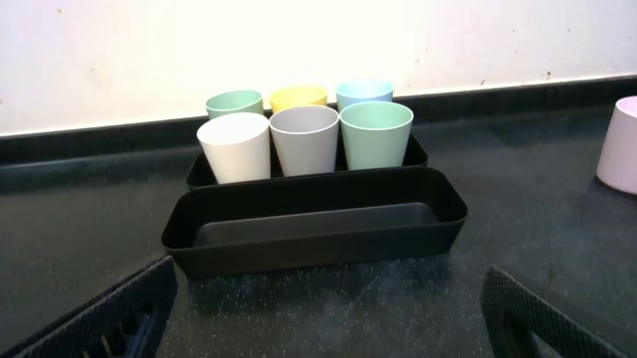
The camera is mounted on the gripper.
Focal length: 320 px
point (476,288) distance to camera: 258 mm
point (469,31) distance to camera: 447 mm
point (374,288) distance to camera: 266 mm
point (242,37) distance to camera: 437 mm
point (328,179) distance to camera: 330 mm
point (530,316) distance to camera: 68 mm
